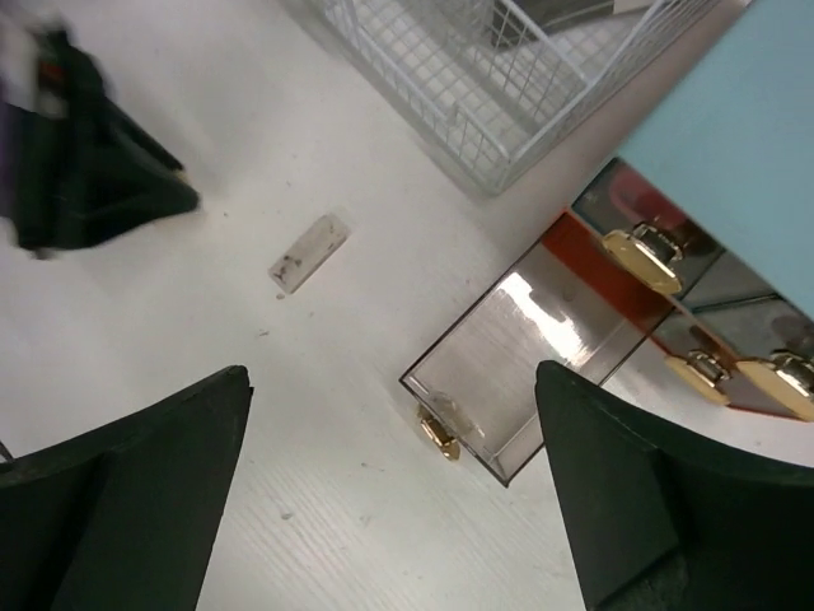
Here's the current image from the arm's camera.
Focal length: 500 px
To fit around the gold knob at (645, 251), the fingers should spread 2.2 centimetres.
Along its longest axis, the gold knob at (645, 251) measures 3.1 centimetres.
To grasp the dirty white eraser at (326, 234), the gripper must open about 2.2 centimetres.
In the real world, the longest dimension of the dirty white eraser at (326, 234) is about 6.0 centimetres.
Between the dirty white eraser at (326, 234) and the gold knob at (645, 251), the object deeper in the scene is the dirty white eraser.
